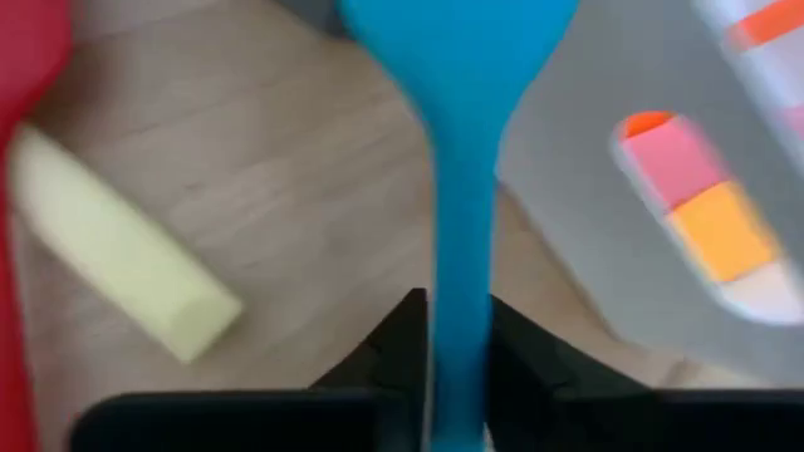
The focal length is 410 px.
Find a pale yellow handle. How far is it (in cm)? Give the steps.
Location: (116, 246)
Endpoints: (11, 160), (219, 334)
Size in the image = sqrt((219 - 11)^2 + (334 - 160)^2) = 271 px
Physical size ≈ 6.0 cm
Distance from the camera = focal length * physical size / size in the image = 410 * 6.0 / 271 = 9.1 cm
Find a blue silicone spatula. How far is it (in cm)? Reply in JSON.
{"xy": [461, 50], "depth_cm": 6.8}
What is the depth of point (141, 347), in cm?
9.8
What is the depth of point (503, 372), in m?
0.07
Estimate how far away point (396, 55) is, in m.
0.07
